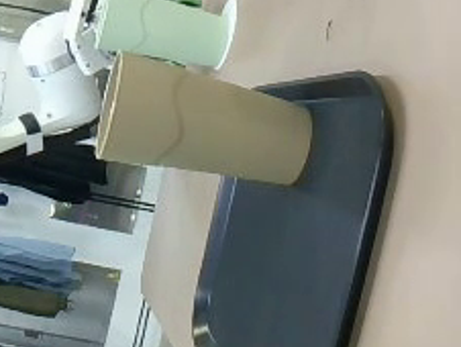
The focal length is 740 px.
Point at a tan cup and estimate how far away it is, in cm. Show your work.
Pixel: (168, 115)
Opposite edges: (105, 104), (309, 144)
Size in the image = sqrt((309 - 105)^2 + (144 - 104)^2) = 208 px
Actual size: about 16.0 cm
Depth = focal length * actual size / size in the image = 740 * 16.0 / 208 = 56.9 cm
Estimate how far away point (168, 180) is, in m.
1.11
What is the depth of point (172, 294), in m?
0.94
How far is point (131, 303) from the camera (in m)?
4.41
